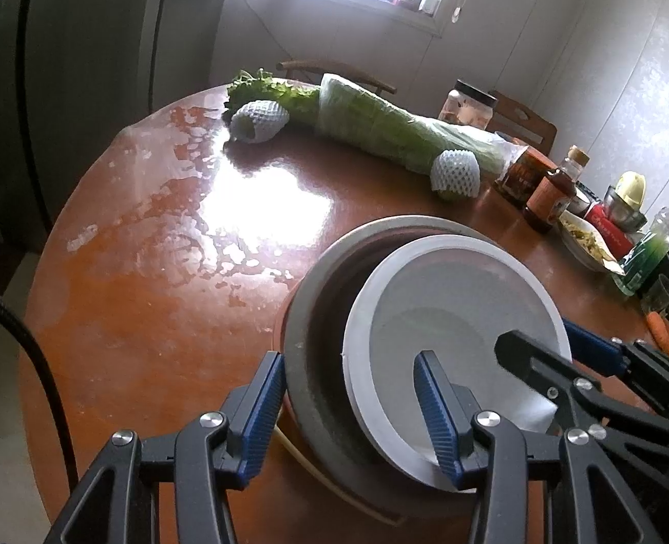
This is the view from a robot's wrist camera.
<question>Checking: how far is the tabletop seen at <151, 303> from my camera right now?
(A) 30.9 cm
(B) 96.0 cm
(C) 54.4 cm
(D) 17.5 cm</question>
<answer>(D) 17.5 cm</answer>
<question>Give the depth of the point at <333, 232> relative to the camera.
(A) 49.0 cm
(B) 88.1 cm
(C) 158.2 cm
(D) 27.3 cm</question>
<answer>(D) 27.3 cm</answer>
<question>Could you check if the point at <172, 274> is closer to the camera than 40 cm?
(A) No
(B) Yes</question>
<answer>(B) Yes</answer>
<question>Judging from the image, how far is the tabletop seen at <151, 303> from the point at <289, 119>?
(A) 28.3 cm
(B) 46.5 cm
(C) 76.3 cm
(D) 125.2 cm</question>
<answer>(A) 28.3 cm</answer>
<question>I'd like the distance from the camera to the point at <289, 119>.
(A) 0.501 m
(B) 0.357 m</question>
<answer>(B) 0.357 m</answer>
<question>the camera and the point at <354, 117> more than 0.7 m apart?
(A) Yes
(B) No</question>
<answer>(B) No</answer>
